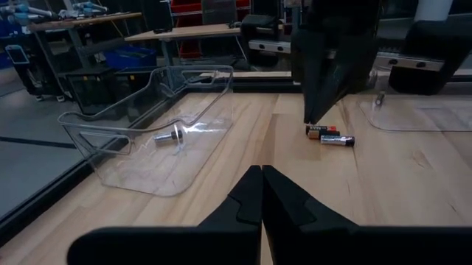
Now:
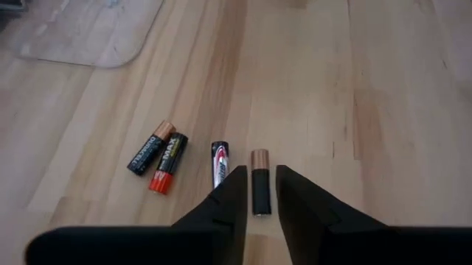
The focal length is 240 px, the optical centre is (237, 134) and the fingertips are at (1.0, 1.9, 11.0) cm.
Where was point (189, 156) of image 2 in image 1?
out of view
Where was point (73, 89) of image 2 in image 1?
[133, 210]
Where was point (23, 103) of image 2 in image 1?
[95, 218]
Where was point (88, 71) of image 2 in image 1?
[148, 197]
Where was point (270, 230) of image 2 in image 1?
out of view
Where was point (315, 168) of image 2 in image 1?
out of view
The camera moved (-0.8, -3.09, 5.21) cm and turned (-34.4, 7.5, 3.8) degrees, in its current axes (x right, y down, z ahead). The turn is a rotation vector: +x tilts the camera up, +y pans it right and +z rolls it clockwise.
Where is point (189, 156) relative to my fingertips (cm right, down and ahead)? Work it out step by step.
Same point in image 1: out of view, so can't triangulate
Estimated depth: about 19.5 cm
Right of the camera = (x - centre x) * depth / focal length = (189 - 237) * 19.5 / 240 = -3.9 cm
Down from the camera = (y - centre y) * depth / focal length = (156 - 134) * 19.5 / 240 = 1.8 cm
Offset = (right, down, depth) - fingertips = (-3.9, 1.8, 19.5) - (1.0, 1.9, 11.0) = (-4.9, -0.1, 8.5) cm
Between the fingers? no
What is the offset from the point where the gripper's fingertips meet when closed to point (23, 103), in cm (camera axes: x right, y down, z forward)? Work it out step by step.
Same point in image 1: (95, 218)
Lens distortion: small
Without the rotation = (95, 218) rotated by (34.4, -7.5, -3.8) degrees = (56, 81)
Disparity in x = 56 - 23 = 33 px
Pixels from centre = 56 - 237 = -181 px
Depth = (focal length * move right - pixels from centre * move ahead) / disparity = (240 * (-0.8) - (-181) * 5.21) / 33 = (-192 - (-943.01)) / 33 = 751.01 / 33 = 22.8 cm
Right of the camera: about -20.6 cm
Down from the camera: about -3.0 cm
Offset = (right, down, depth) - fingertips = (-20.6, -3.0, 22.8) - (1.0, 1.9, 11.0) = (-21.6, -4.9, 11.8) cm
Between the fingers? no
